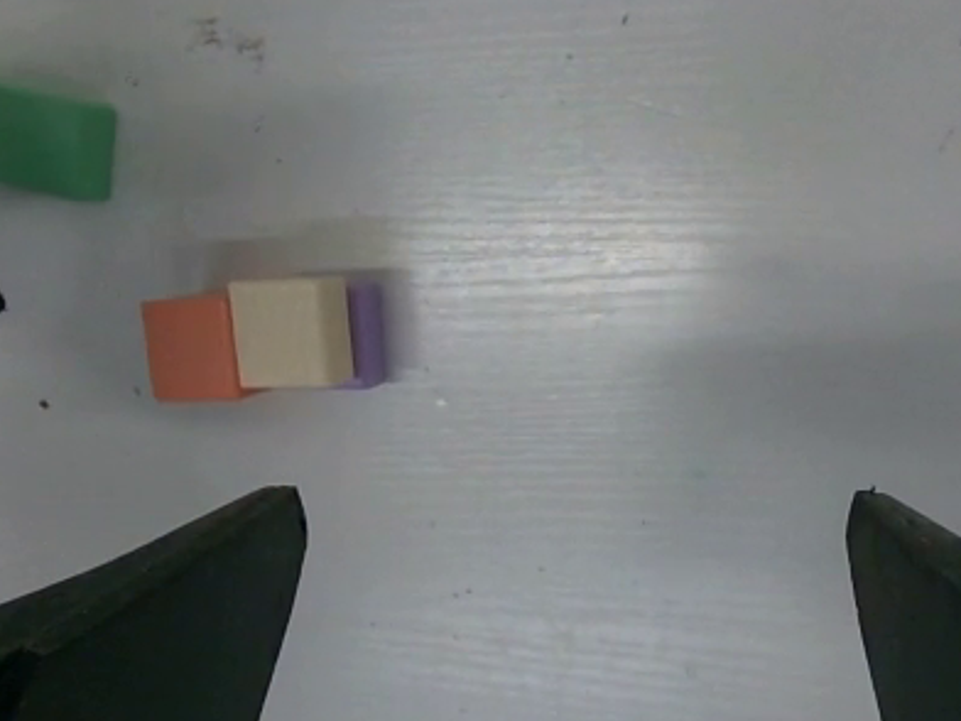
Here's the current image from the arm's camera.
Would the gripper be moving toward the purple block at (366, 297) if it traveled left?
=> yes
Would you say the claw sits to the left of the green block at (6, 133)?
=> no
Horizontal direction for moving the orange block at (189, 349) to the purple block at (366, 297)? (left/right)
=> right
